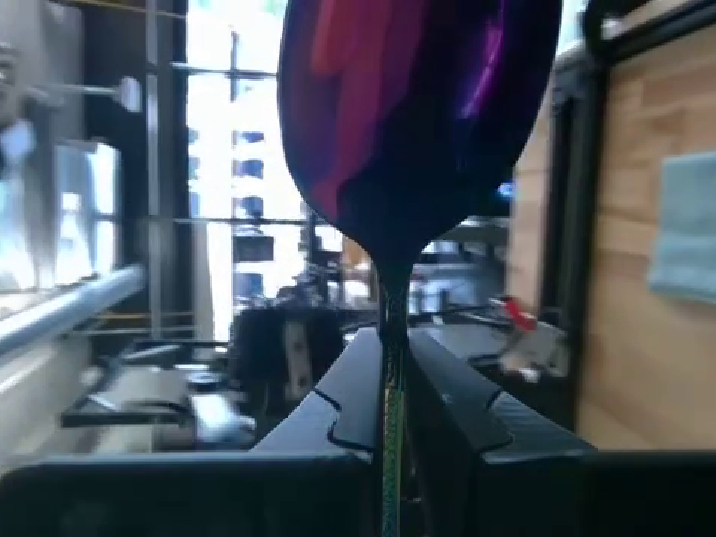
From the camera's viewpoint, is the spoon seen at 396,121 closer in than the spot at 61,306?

yes

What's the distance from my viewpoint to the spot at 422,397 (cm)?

8.3

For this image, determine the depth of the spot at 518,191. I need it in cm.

64.3

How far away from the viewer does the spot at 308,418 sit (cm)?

6.7

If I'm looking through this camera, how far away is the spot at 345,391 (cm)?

7.5

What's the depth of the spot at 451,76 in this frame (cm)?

8.8

